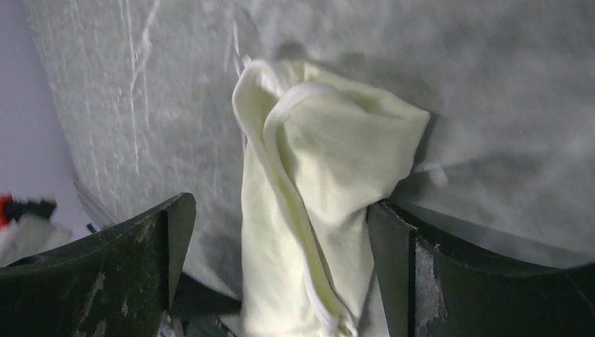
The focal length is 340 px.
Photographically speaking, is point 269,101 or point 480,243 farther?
point 269,101

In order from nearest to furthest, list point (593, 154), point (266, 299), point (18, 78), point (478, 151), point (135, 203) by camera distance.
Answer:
point (593, 154), point (478, 151), point (266, 299), point (135, 203), point (18, 78)

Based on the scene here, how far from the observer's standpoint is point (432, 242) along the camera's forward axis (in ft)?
0.293

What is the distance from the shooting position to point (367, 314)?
181 mm

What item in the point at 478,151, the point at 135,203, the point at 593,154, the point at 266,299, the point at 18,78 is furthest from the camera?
the point at 18,78

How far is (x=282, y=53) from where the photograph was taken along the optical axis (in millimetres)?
162

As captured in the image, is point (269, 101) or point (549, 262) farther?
point (269, 101)

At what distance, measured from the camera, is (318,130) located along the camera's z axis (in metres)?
0.140

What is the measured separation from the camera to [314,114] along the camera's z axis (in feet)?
0.453

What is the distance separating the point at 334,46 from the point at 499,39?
6.2cm

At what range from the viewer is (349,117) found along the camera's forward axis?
0.132 m

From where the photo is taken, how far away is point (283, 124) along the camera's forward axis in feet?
0.486

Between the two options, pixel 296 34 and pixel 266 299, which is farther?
pixel 266 299

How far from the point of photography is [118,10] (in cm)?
27.0

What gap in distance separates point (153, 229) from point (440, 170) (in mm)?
104

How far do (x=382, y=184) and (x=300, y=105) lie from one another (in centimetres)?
4.6

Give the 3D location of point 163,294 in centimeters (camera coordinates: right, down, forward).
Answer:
(-4.6, 4.3, 11.5)

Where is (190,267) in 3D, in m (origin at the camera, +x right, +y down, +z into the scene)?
(-0.110, 0.101, 0.346)

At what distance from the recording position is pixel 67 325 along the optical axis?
0.218 ft

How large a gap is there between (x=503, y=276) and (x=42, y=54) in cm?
64.0

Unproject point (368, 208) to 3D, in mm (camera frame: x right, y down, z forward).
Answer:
(30, 17, 143)

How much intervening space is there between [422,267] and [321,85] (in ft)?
0.266

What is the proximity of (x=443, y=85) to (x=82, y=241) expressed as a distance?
0.124 metres
